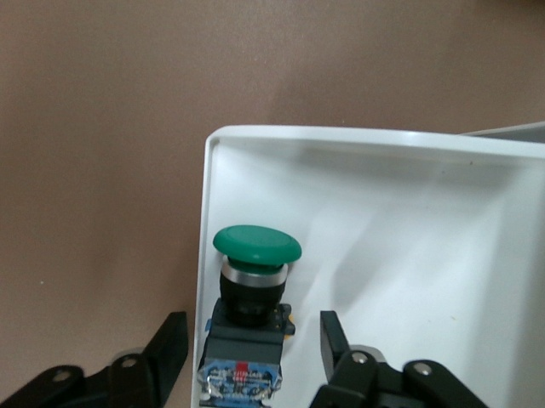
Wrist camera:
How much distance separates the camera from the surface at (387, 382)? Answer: It's 10.5 centimeters away.
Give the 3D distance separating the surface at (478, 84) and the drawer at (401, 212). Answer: I'd say 13.8 centimeters.
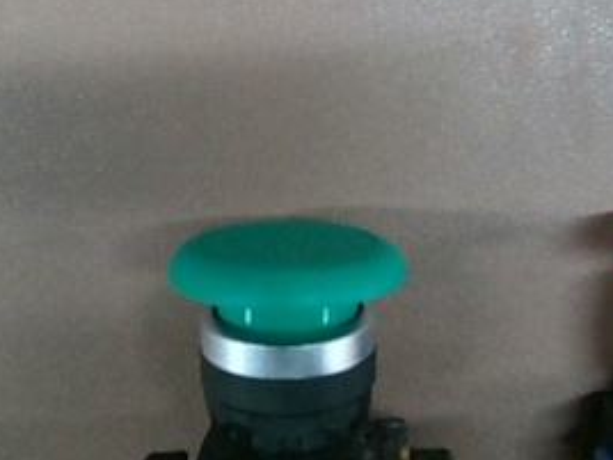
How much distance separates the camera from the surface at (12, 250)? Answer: It's 17.5 centimeters away.
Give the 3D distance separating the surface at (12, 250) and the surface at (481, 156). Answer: I'd say 9.2 centimeters.
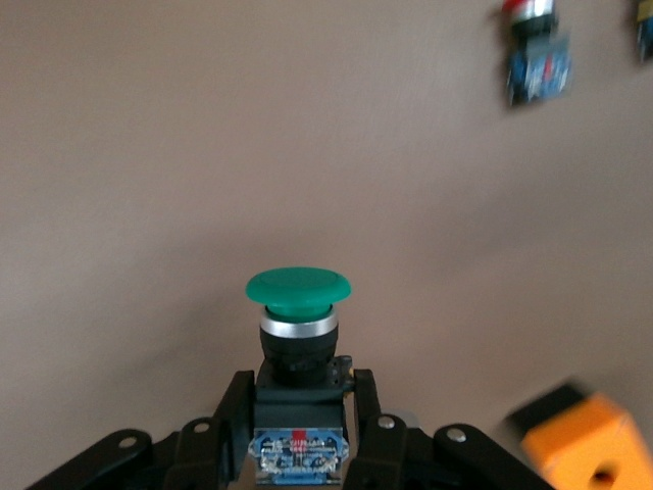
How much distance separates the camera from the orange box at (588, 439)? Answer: It's 30.6 centimeters away.
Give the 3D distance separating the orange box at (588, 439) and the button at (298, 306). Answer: I'd say 30.1 centimeters.
